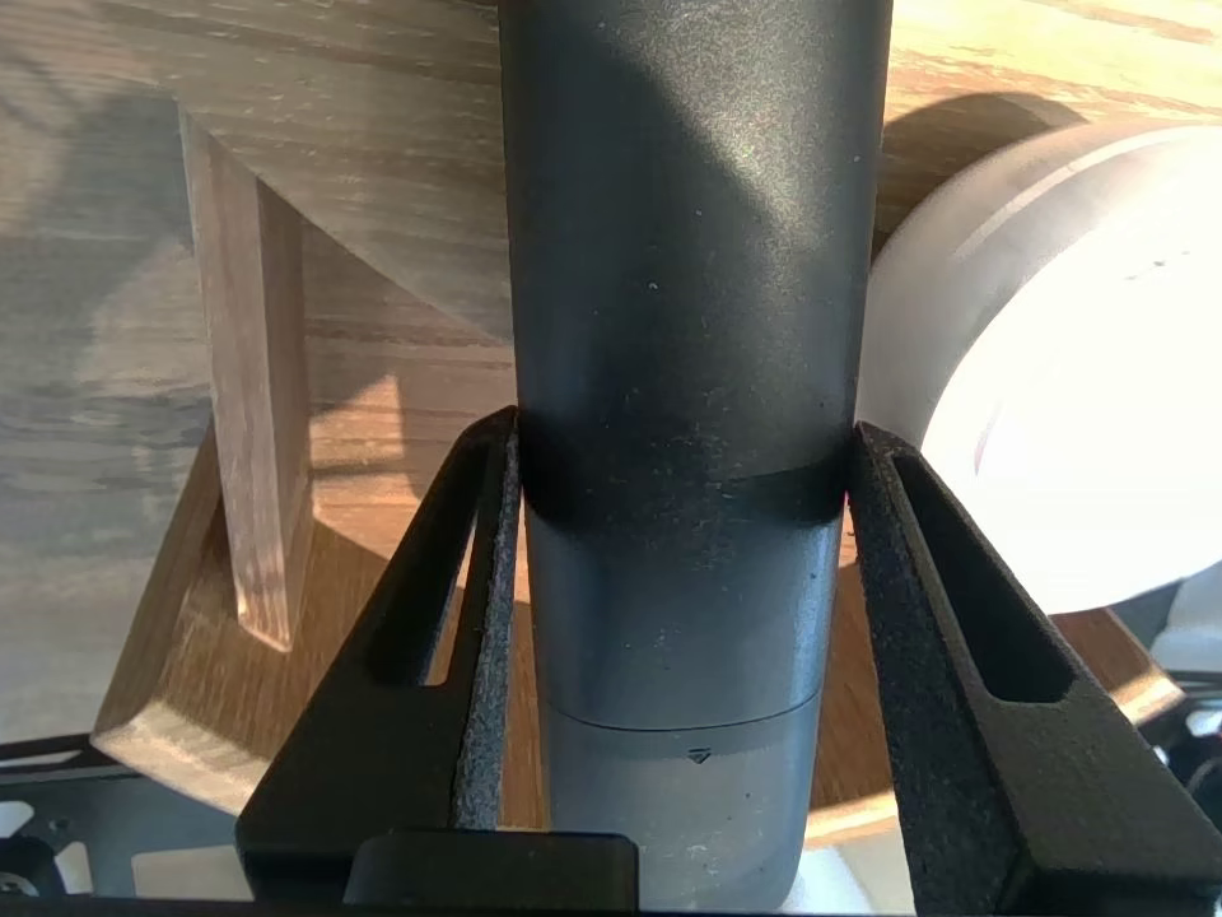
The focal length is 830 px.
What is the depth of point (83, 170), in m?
0.664
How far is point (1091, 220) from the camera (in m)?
0.108
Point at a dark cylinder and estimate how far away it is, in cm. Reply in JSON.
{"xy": [690, 110], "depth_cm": 9.6}
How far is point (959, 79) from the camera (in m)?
0.144
